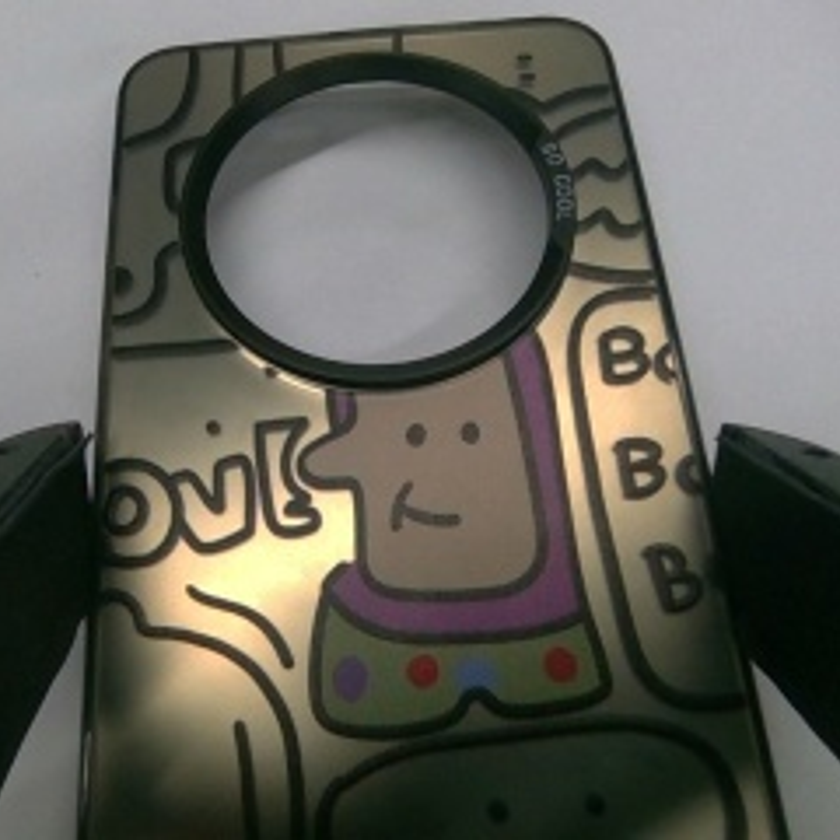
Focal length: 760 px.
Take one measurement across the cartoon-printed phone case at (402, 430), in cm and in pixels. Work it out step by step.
Actual span ≈ 7.1 cm
Edges: (99, 430), (694, 430)
Span in pixels = 694 - 99 = 595 px
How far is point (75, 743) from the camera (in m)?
0.091
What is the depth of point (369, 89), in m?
0.132
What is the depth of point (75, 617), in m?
0.086
